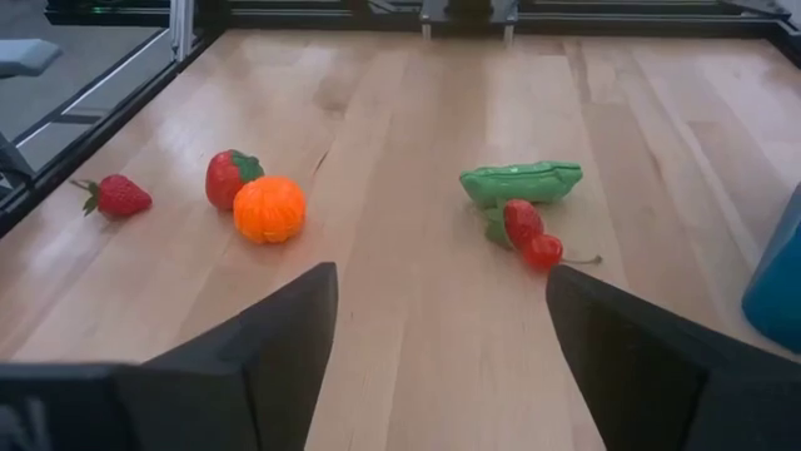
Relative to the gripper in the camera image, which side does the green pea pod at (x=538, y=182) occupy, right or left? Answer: right
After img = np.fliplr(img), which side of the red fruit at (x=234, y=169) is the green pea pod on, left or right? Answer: left
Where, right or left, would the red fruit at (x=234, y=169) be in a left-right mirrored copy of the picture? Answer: right
